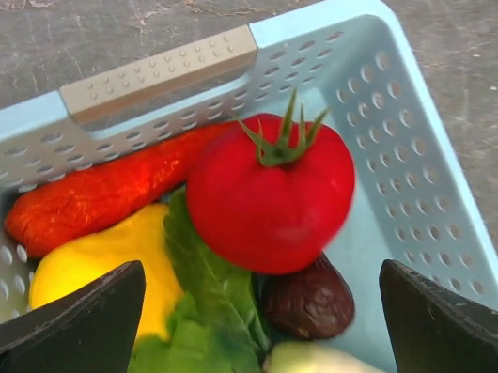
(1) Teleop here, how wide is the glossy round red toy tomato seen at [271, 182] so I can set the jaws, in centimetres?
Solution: Approximately 7.9 cm.
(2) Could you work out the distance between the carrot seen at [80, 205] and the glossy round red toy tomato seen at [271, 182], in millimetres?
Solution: Approximately 95 mm.
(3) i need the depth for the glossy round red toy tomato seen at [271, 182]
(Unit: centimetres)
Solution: Approximately 17.4 cm.
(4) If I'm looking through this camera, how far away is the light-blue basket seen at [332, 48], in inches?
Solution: Approximately 7.9 in.
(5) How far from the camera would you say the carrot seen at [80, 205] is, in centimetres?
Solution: Approximately 19.5 cm.
